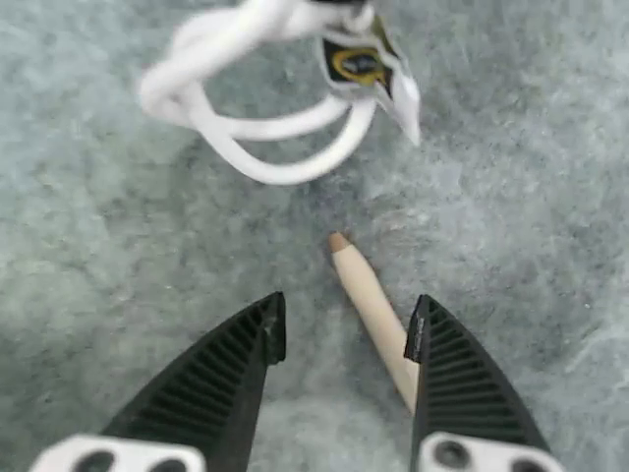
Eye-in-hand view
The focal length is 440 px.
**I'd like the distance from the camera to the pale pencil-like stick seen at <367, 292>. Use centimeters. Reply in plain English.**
The camera sees the pale pencil-like stick seen at <367, 292> at a depth of 14.7 cm.

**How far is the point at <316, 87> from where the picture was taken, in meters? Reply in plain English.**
The point at <316, 87> is at a depth of 0.153 m.

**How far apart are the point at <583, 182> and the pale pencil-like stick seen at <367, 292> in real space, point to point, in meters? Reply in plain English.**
Straight-line distance, the point at <583, 182> to the pale pencil-like stick seen at <367, 292>: 0.086 m.

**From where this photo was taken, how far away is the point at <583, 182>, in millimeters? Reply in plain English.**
The point at <583, 182> is at a depth of 156 mm.

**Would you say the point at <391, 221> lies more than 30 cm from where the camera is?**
no

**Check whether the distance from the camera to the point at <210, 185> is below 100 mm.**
no

